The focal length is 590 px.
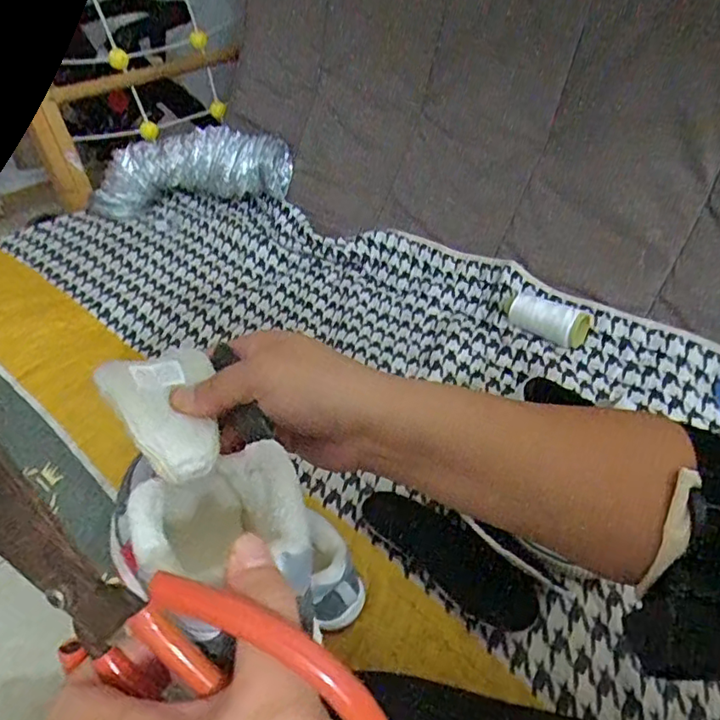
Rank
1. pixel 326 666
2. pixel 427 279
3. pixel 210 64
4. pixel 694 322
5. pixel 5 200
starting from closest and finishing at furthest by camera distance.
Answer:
pixel 326 666 → pixel 694 322 → pixel 427 279 → pixel 210 64 → pixel 5 200

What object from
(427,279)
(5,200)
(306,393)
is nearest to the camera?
(306,393)

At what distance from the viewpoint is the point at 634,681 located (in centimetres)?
47.7

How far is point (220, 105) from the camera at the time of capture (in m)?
1.419

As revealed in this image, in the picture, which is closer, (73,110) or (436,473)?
(436,473)

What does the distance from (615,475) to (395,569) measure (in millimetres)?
294

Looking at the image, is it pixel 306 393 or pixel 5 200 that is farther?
pixel 5 200

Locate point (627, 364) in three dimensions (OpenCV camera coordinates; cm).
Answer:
(32.5, 0.6, 71.6)

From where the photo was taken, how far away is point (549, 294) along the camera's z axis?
0.806m

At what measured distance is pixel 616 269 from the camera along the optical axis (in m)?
0.885

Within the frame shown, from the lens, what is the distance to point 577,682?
0.474 meters

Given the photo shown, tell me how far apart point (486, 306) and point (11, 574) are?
84.9 cm

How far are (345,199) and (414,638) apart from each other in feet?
2.613

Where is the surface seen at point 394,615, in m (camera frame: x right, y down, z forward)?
(0.029, 0.217, 0.501)

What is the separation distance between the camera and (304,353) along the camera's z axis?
0.282 meters

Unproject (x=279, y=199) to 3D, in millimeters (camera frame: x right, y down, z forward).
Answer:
(-145, -290, 1063)

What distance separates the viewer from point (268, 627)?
0.173m

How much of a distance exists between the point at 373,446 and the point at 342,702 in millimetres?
130

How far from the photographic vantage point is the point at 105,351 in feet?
2.655

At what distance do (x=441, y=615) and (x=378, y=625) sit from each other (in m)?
0.054

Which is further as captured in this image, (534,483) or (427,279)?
(427,279)

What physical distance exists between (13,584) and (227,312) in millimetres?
553

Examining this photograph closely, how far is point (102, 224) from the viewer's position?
104.9 centimetres
